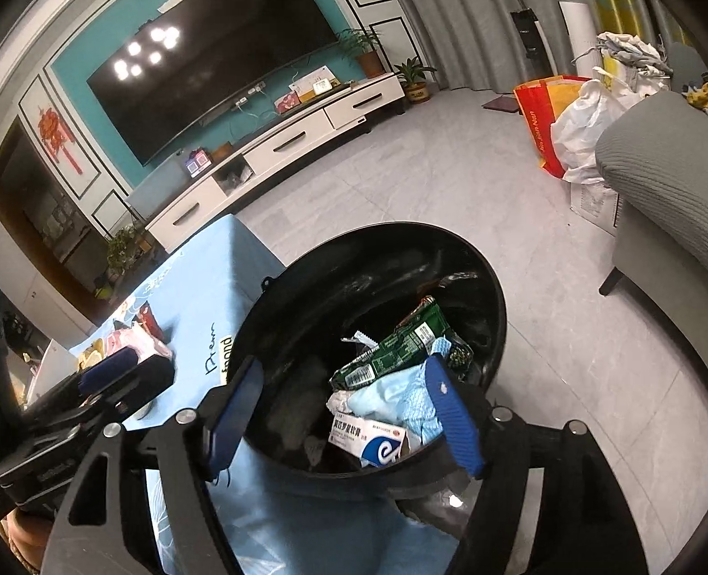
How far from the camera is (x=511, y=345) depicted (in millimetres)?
535

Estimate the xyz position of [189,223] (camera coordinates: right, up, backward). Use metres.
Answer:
(-1.105, 0.428, -1.650)

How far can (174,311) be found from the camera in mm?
357

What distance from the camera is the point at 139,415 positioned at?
0.238 m

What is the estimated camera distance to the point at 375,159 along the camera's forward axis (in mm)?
1424

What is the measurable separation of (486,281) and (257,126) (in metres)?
2.070

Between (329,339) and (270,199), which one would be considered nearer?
(329,339)

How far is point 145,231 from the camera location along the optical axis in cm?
163.6

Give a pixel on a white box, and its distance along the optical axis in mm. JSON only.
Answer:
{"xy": [369, 440], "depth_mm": 230}

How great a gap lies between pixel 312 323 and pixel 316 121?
1725 mm

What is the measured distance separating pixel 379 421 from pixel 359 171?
4.505 feet

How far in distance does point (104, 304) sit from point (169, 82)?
243.9 centimetres

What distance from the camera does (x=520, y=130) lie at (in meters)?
1.074

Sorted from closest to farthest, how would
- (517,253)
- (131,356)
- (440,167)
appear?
(131,356) → (517,253) → (440,167)

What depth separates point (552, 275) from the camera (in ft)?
1.905

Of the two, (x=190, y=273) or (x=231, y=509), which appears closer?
(x=231, y=509)

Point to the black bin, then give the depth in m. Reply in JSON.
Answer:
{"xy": [484, 281], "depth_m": 0.187}

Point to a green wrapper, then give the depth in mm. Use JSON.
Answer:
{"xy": [397, 346], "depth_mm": 286}

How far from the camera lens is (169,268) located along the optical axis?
0.488 m

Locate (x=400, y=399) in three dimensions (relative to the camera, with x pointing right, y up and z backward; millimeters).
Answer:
(41, -99, -235)
